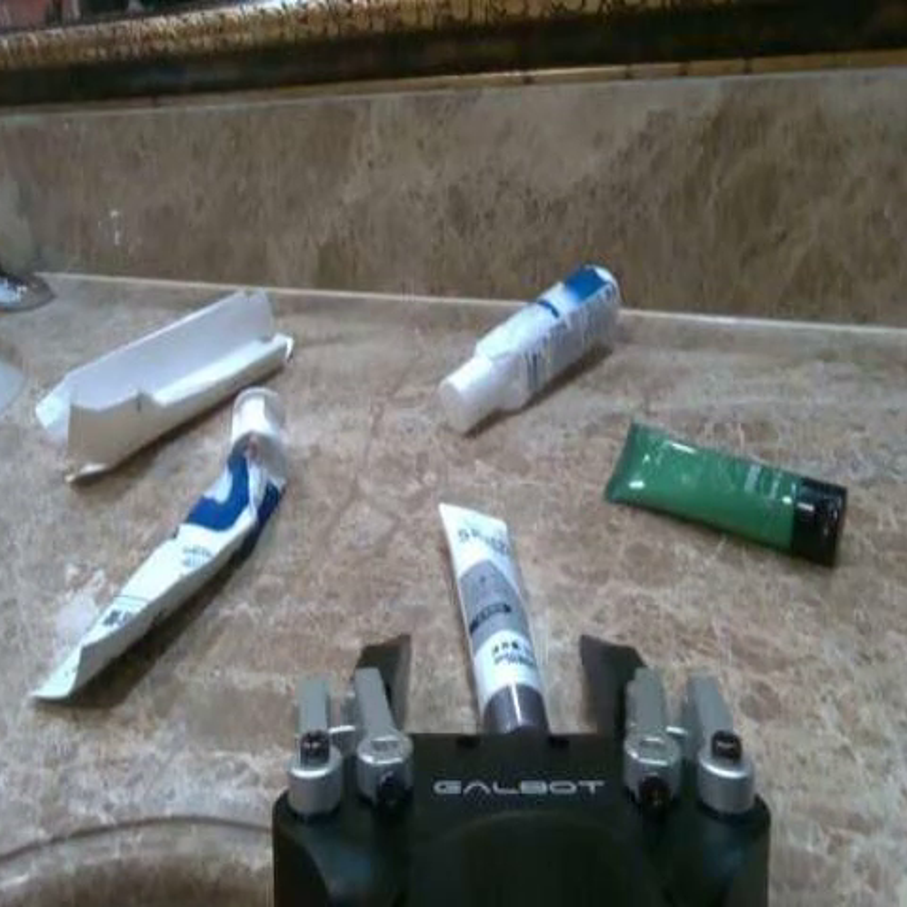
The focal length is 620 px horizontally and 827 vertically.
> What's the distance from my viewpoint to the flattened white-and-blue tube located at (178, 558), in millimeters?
279mm
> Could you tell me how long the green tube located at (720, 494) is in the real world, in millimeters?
98mm
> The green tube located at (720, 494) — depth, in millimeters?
270mm
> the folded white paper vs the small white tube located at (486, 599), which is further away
The folded white paper
